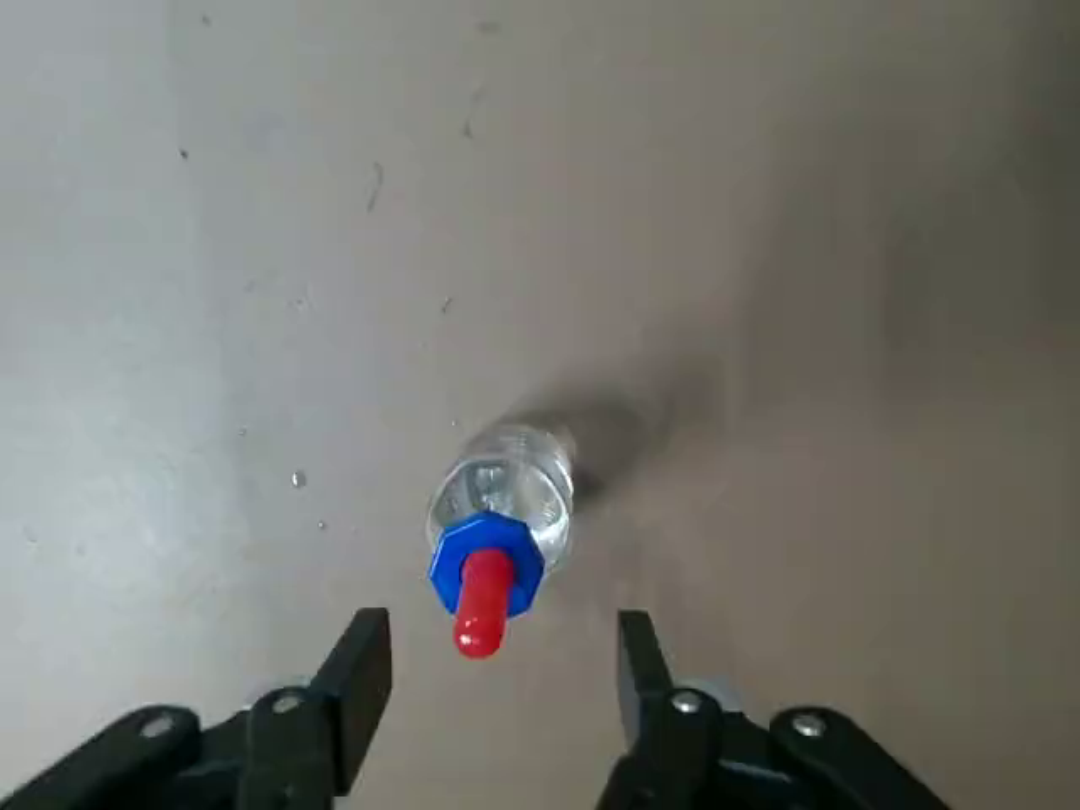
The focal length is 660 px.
1. In this image, is the red dropper narrower than 2.8 cm? Answer yes or no.
Yes
2. the depth at the red dropper? Reply in plain English.
In camera coordinates, the red dropper has a depth of 19.8 cm.
